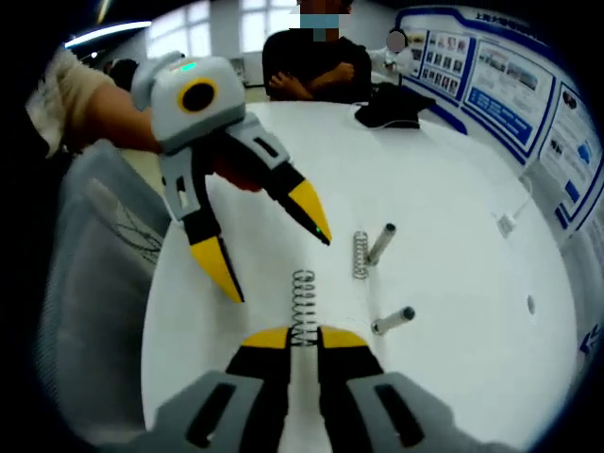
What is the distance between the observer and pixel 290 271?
198mm

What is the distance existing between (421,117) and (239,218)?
3562mm

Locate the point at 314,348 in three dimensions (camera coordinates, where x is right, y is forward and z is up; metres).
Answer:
(0.008, 0.153, -0.101)

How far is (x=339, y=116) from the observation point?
0.46 metres

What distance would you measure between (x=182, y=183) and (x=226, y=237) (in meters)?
0.10

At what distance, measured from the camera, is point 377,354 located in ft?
0.49

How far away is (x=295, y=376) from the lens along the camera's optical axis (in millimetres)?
138

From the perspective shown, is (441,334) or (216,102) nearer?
(216,102)

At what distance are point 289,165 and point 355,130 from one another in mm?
352

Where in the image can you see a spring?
[302, 295]

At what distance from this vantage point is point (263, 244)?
215 mm

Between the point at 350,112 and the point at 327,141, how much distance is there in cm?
22.8

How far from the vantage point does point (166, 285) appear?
0.582 ft

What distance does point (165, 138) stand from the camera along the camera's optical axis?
0.10 m

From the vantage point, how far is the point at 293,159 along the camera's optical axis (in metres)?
0.32

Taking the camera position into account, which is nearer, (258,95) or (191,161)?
(191,161)

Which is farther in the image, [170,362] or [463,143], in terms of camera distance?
[463,143]

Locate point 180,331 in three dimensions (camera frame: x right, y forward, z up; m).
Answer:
(-0.122, 0.150, -0.096)
